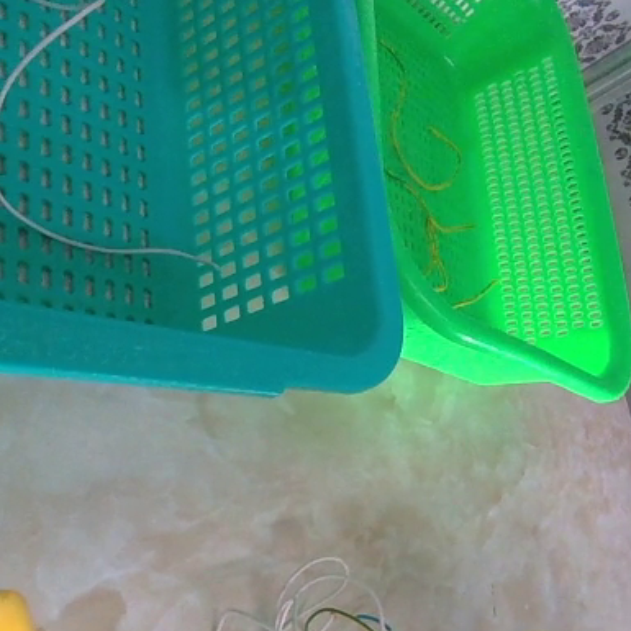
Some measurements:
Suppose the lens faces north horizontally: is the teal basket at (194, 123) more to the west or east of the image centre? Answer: West.
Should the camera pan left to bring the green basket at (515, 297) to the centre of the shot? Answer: No.
